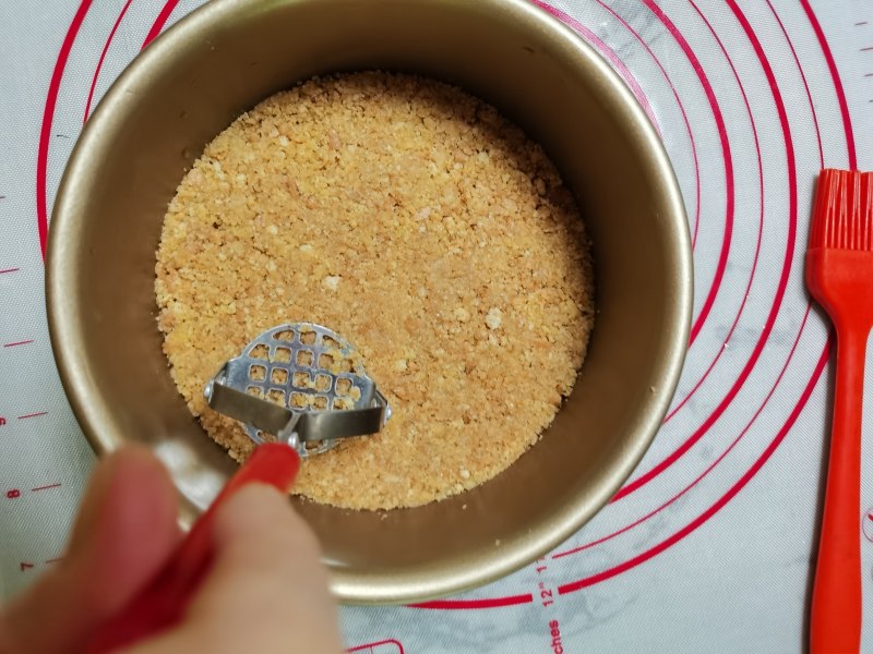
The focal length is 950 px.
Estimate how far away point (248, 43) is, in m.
0.312
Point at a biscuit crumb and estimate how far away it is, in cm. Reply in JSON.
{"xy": [384, 275], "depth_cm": 34.1}
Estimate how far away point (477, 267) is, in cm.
34.2
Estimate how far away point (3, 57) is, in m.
0.361
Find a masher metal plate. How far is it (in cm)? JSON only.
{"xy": [302, 375], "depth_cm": 33.3}
